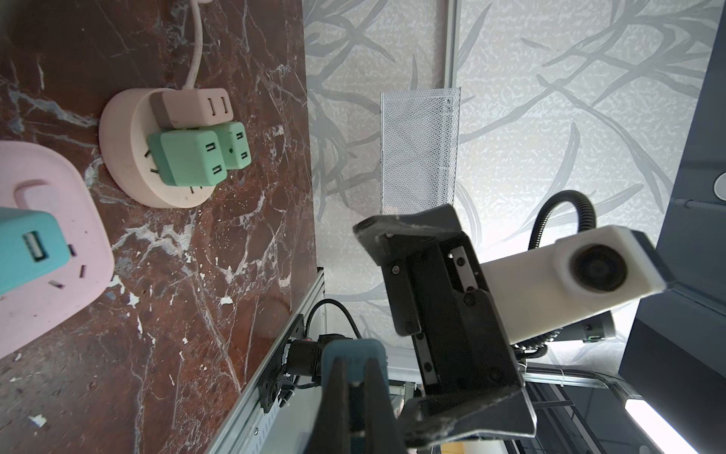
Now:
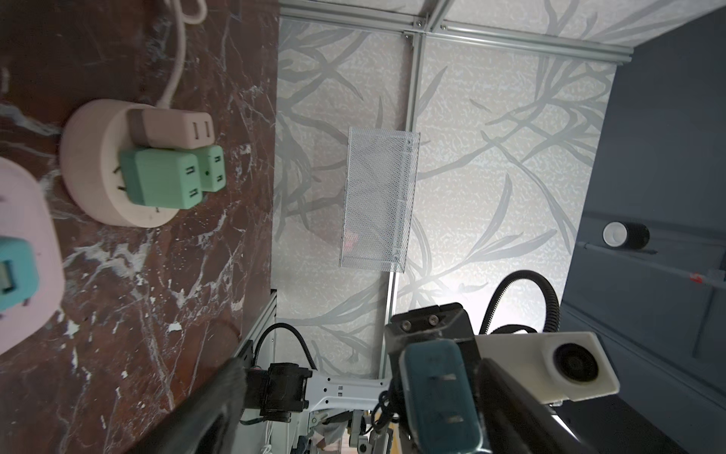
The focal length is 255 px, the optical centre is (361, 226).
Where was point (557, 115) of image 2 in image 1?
[644, 37]
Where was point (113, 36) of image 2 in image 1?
[133, 25]
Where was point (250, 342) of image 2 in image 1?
[300, 316]
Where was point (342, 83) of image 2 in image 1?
[371, 47]
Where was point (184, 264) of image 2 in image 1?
[228, 243]
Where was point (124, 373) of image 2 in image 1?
[184, 340]
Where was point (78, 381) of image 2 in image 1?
[145, 344]
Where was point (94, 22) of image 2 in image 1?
[113, 13]
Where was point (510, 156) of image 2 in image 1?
[576, 100]
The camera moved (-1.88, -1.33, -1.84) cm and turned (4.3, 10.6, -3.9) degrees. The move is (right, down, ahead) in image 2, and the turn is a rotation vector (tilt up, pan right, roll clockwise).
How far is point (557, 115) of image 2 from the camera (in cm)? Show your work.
Match in image 1: (644, 37)
Lens distortion: small, but non-square pixels can throw off triangulation
Depth ≈ 74.2 cm
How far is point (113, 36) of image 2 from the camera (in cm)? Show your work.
Match in image 1: (133, 25)
Lens distortion: small, but non-square pixels can throw off triangulation
Depth ≈ 21.2 cm
